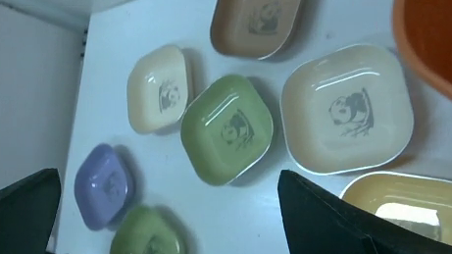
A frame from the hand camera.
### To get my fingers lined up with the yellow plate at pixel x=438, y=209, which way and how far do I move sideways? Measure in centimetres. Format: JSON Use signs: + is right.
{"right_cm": 26.7}

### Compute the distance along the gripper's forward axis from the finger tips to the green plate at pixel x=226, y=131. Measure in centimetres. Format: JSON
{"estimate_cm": 29.1}

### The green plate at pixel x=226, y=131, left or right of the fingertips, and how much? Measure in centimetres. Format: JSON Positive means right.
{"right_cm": 7.1}

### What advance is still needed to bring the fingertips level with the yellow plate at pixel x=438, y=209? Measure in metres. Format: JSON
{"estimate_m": 0.108}

